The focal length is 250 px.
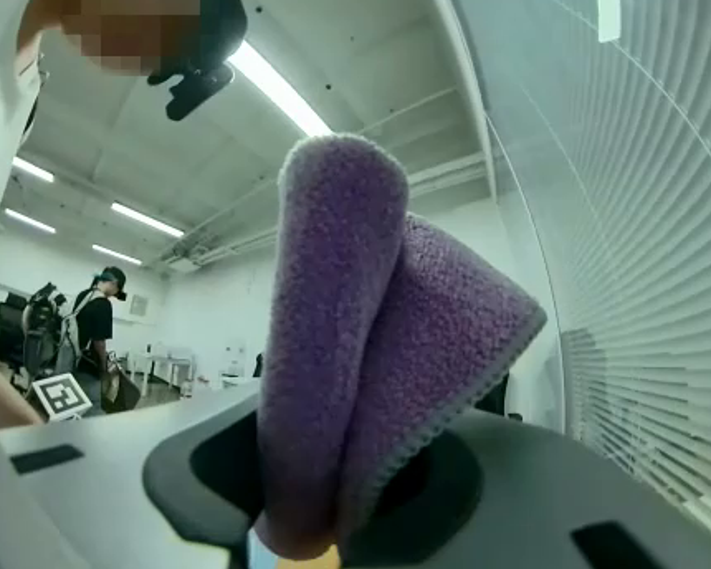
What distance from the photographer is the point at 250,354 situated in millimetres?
3671

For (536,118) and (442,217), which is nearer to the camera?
(536,118)

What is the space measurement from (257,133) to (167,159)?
1637 mm

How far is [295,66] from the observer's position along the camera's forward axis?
1.997 metres

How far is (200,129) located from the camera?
8.533ft

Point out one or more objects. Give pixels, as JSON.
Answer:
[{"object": "cloth", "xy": [364, 341]}]

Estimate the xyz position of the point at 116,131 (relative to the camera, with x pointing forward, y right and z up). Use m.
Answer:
(2.195, -3.373, 2.154)

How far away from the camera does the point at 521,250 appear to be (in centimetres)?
152.9

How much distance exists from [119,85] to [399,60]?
331.1 cm

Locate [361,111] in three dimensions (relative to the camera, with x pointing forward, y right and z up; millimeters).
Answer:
(2566, 117, 2037)

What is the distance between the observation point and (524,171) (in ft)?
3.094

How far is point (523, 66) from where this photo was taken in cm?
50.4

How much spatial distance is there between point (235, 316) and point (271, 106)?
11.259 ft

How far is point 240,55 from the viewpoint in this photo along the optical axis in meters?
1.184

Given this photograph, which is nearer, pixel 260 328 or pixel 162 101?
pixel 162 101

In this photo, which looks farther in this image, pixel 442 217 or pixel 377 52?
pixel 442 217

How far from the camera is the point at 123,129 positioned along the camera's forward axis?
7.240 ft

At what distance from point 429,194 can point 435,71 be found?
1394 millimetres
